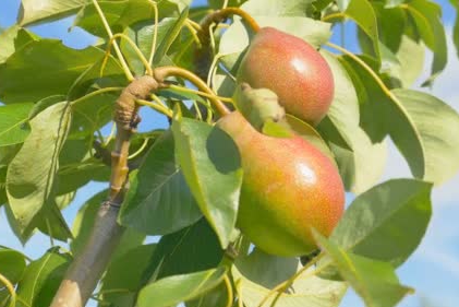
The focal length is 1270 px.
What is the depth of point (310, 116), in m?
0.672
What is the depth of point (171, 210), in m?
0.615
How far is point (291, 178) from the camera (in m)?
0.611
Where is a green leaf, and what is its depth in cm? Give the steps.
Pixel: (350, 134)
Endpoints: (326, 51), (365, 189)
Size in the image = √((365 − 326)² + (189 − 51)²) = 143 px
Actual size ≈ 8.4 cm
Distance from the camera = focal length × actual size ÷ size in the image = 1270 × 8.4 ÷ 143 = 74.6 cm
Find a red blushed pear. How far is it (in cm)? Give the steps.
Pixel: (284, 189)
Endpoints: (238, 111), (315, 248)
Size in the image = √((315 − 238)² + (248 − 111)²) = 157 px
Actual size ≈ 7.6 cm
Distance from the camera = focal length × actual size ÷ size in the image = 1270 × 7.6 ÷ 157 = 61.5 cm
